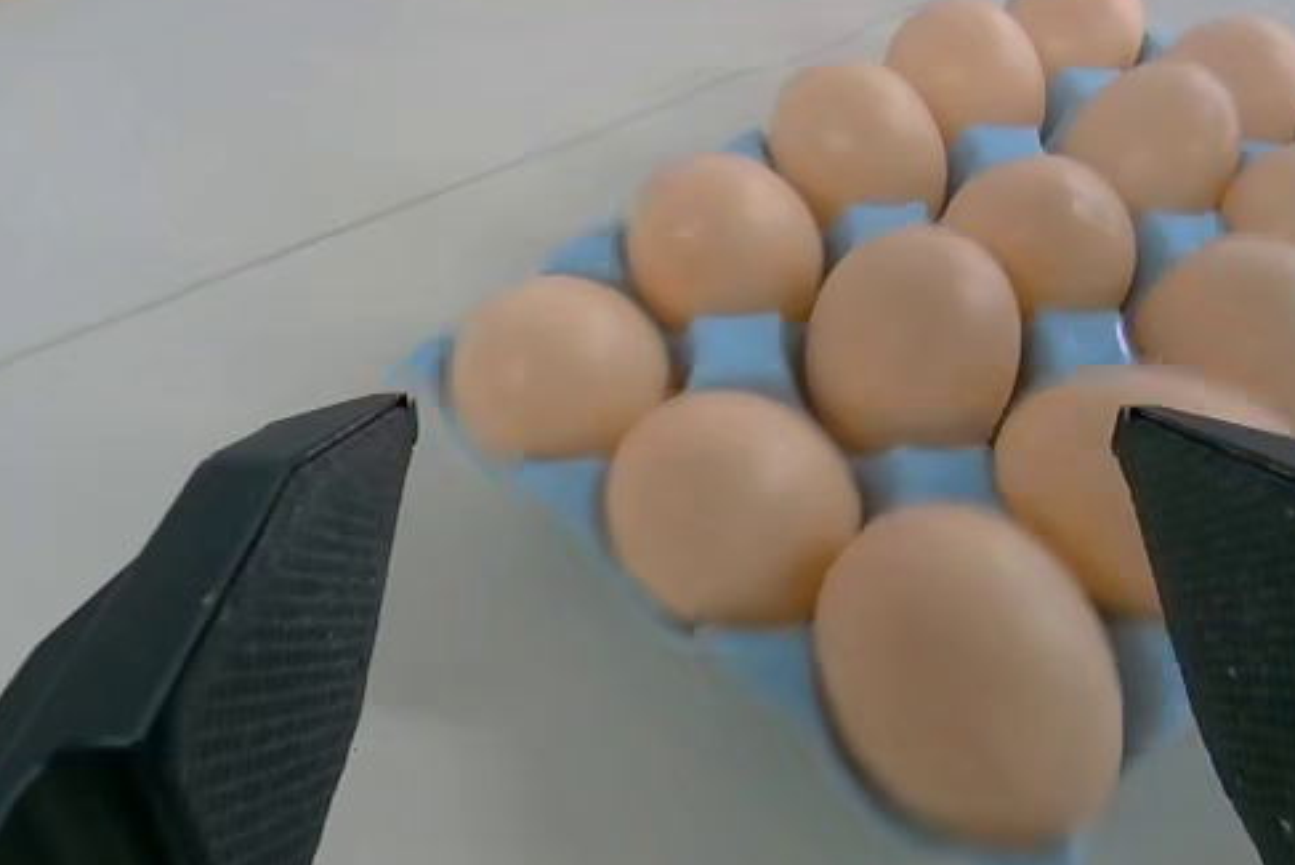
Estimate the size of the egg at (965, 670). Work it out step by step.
Actual size ≈ 4.8 cm
Endpoints: (902, 510), (1036, 846)
Size in the image = √((1036 − 902)² + (846 − 510)²) = 362 px
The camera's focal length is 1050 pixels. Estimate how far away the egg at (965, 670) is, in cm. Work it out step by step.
Distance = focal length × actual size / size in the image = 1050 × 4.8 / 362 = 13.9 cm
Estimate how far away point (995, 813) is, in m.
0.128
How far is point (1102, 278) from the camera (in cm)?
19.7
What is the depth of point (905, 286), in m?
0.180
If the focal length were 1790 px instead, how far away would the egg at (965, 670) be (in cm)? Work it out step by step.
Distance = focal length × actual size / size in the image = 1790 × 4.8 / 362 = 23.7 cm
